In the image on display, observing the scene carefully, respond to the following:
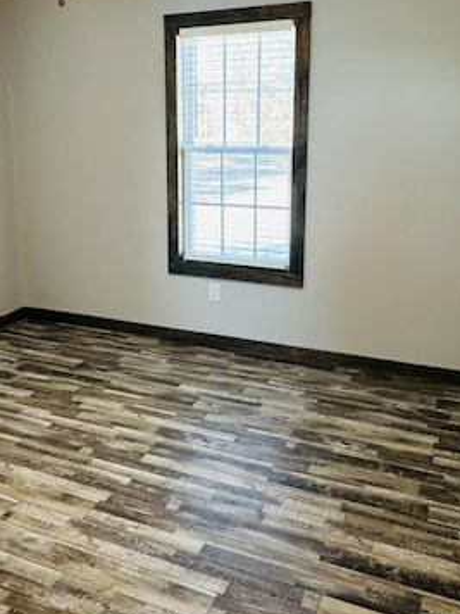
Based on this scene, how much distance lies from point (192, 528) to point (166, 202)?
2287 mm

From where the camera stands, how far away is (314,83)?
11.0 feet

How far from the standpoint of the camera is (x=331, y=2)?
3212mm

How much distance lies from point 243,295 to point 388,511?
1803 mm

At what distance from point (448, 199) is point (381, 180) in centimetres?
38

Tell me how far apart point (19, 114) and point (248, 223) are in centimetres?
197

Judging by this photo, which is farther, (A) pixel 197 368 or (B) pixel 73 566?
(A) pixel 197 368

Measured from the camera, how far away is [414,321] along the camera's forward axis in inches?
140

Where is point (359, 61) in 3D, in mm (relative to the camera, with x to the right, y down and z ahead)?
(744, -1439, 3240)

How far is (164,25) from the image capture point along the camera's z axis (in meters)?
3.59

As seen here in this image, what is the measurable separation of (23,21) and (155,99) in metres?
1.22

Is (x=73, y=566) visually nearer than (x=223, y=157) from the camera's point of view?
Yes

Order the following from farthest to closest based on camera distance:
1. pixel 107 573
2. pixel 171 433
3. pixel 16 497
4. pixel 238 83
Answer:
pixel 238 83, pixel 171 433, pixel 16 497, pixel 107 573

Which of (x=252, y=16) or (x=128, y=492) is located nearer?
(x=128, y=492)

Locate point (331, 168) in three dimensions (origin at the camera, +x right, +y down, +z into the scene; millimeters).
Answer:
(610, -862, 3457)

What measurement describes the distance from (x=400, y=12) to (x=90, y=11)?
6.79ft

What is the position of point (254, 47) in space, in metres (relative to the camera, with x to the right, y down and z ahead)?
(0.15, -1.64, 3.46)

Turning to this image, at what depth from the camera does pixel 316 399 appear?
3.37 metres

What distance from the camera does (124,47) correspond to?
3.74m

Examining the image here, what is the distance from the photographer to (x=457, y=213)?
3.29m

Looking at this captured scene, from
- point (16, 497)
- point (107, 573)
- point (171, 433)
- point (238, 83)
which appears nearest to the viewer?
point (107, 573)

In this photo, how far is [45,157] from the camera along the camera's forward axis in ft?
13.9

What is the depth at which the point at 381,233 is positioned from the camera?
3.47 m
